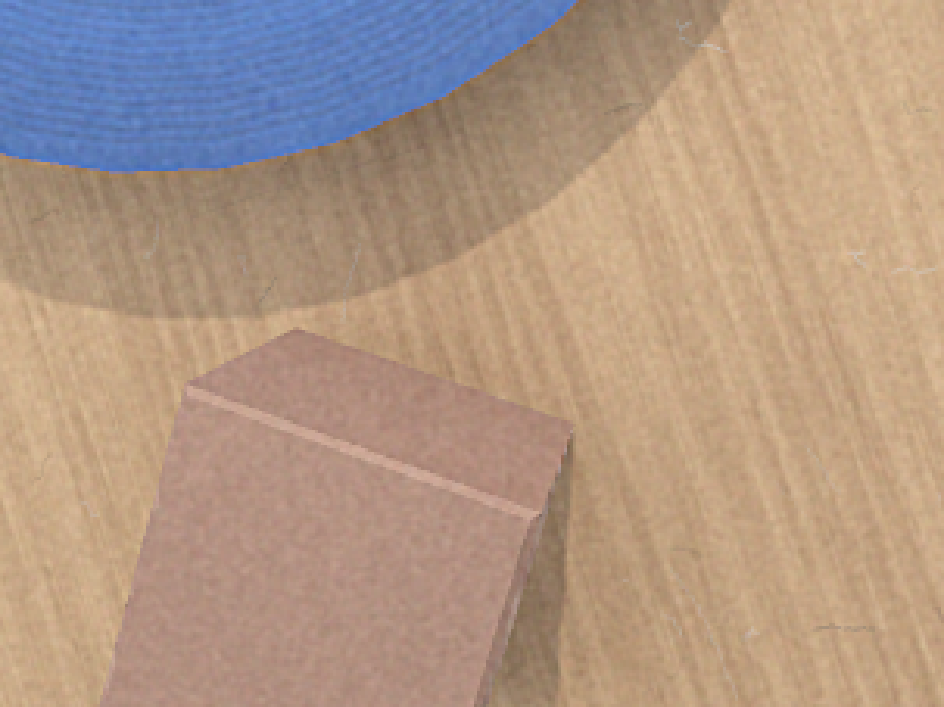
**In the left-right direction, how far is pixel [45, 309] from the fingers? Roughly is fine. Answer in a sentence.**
Measured sideways from the fingers, the position of pixel [45, 309] is 5 cm to the left.

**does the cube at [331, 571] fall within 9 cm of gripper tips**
yes

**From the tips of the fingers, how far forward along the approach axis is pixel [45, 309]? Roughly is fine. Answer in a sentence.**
The forward offset of pixel [45, 309] from the gripper's fingertips along the gripper's pointing direction is 9 cm.

